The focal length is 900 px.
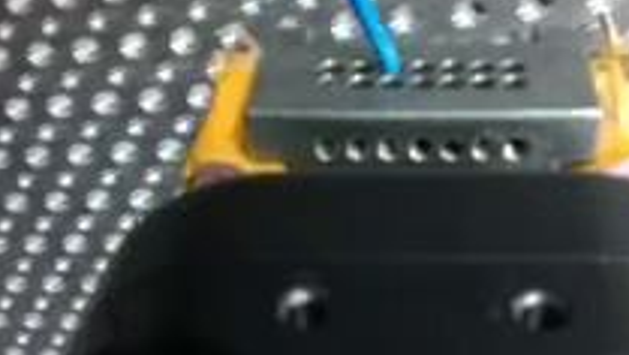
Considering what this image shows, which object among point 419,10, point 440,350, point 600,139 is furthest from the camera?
point 419,10

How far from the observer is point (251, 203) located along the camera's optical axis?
0.309 ft

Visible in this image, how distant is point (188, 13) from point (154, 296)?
233mm

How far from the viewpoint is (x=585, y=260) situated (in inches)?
3.24

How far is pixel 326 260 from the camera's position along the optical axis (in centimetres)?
8.5

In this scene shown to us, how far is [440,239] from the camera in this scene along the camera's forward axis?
0.09m

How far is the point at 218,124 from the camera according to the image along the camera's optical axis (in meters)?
0.13

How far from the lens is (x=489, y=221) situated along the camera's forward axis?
0.09 metres

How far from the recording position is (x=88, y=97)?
34.0cm

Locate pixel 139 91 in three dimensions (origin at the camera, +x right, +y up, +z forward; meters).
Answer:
(-0.062, 0.031, 0.330)

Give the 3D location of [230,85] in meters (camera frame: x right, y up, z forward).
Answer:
(-0.012, 0.013, 0.132)

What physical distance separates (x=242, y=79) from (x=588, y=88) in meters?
0.05

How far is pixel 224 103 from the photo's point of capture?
13.0 centimetres

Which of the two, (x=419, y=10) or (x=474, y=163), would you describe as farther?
(x=419, y=10)

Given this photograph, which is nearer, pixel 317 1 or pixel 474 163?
pixel 474 163

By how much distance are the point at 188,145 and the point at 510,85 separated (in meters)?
0.22

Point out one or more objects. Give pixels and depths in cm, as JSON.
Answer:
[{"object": "grey connector", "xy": [416, 115], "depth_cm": 11.8}]
